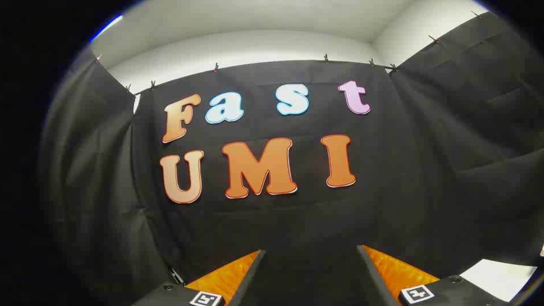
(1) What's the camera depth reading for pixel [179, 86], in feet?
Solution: 4.5 feet
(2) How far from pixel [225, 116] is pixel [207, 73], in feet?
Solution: 1.9 feet
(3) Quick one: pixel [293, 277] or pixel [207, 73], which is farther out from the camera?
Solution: pixel [207, 73]
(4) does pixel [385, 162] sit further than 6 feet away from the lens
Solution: no
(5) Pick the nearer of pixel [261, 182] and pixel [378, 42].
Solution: pixel [261, 182]
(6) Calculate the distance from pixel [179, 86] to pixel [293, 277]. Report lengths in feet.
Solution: 5.9 feet
